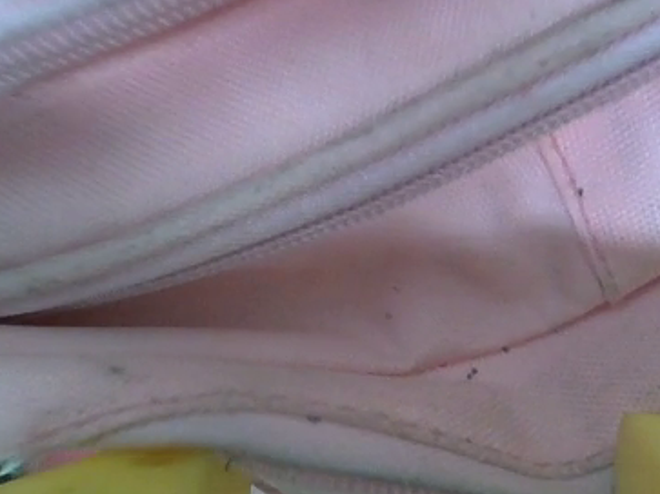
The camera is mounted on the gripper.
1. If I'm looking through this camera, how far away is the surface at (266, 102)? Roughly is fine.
Around 9 centimetres.
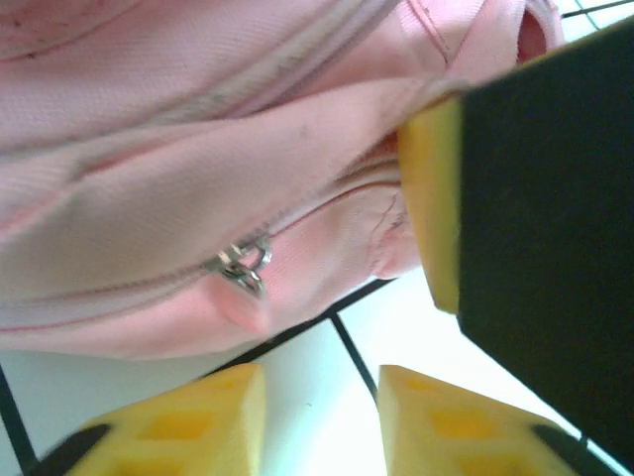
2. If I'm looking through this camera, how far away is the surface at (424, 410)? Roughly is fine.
Around 7 centimetres.
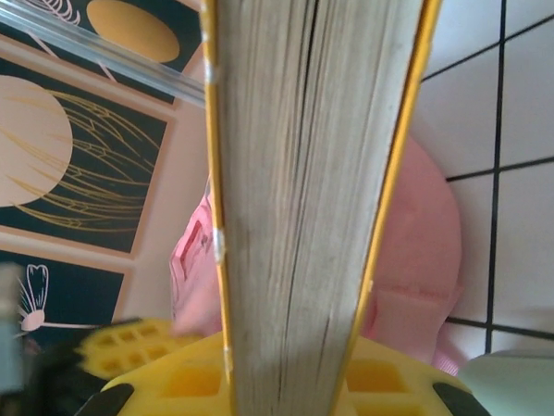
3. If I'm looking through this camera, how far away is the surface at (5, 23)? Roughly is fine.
Around 70 centimetres.
